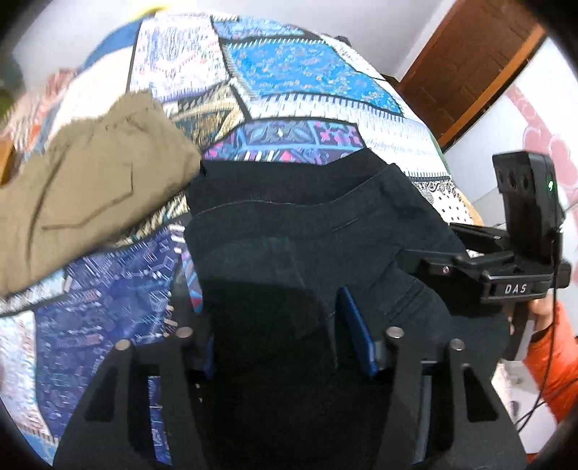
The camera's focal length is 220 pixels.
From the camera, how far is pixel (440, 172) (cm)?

31.0 centimetres

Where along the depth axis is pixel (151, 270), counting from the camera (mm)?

152 millimetres

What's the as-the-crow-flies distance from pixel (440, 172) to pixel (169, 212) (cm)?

40.0 centimetres

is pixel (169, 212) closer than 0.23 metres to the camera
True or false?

True

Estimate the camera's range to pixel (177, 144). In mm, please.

167 millimetres

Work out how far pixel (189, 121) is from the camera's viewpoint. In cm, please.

21.2 centimetres

